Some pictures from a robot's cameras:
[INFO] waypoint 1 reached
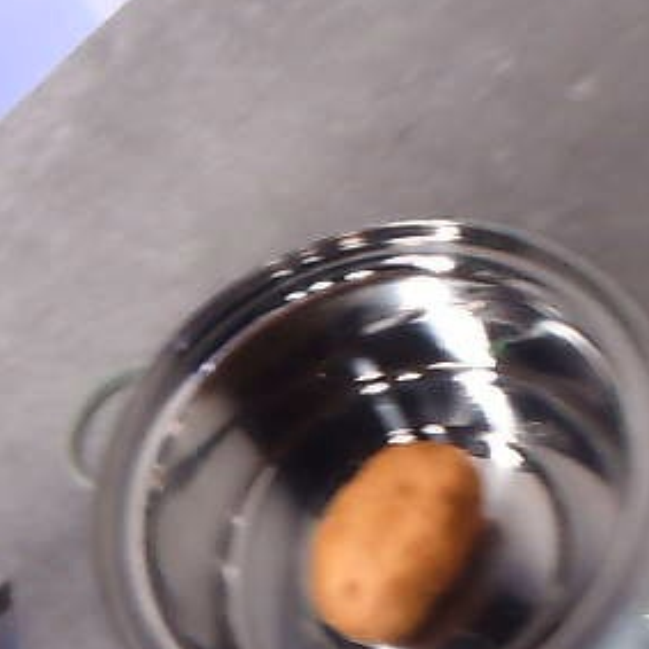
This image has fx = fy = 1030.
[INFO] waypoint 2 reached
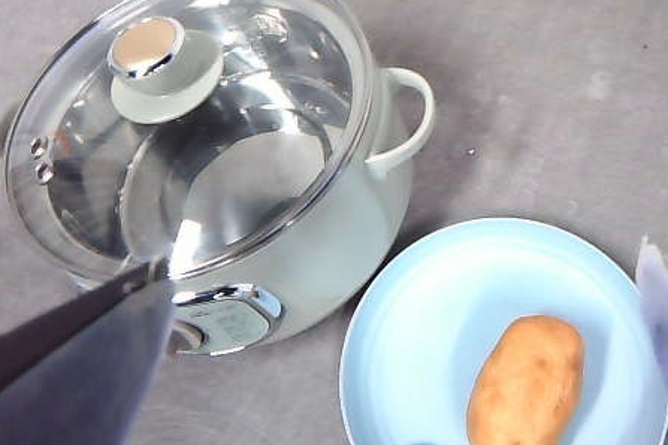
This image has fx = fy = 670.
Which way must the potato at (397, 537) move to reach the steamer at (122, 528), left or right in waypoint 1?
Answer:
Left.
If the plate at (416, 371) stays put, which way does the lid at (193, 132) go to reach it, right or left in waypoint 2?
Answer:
Right.
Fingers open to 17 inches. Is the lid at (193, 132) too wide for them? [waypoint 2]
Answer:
No.
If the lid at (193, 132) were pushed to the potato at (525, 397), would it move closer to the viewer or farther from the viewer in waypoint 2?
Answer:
Closer.
